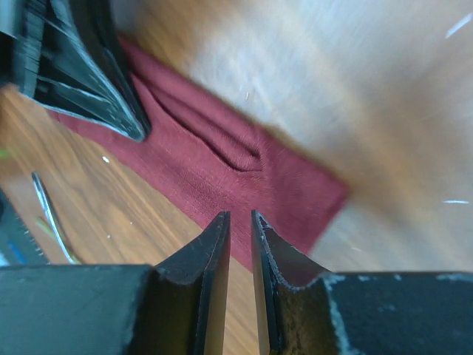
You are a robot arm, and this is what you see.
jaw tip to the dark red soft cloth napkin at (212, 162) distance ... 7 cm
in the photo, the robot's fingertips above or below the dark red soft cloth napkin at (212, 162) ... below
